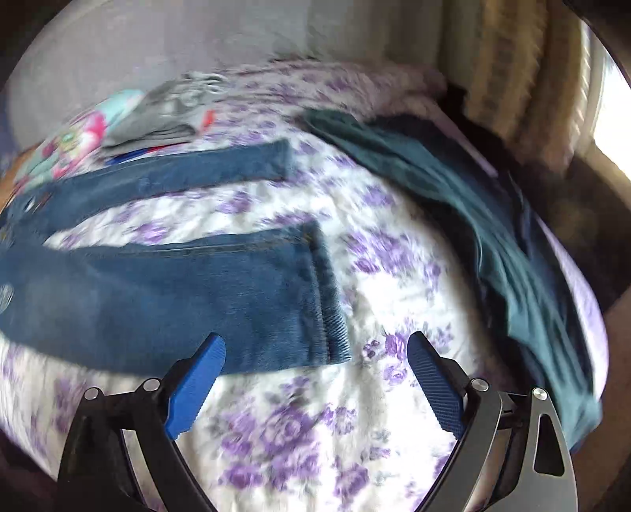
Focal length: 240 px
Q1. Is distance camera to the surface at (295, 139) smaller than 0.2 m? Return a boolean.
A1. False

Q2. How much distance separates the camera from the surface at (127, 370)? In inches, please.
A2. Approximately 4.6 in.

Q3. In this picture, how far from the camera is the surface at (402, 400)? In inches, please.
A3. Approximately 4.9 in.

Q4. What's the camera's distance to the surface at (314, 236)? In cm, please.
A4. Approximately 19.7 cm.

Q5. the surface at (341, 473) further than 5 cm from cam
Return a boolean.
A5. True

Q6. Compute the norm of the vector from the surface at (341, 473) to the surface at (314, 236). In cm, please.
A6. Approximately 17.2 cm.

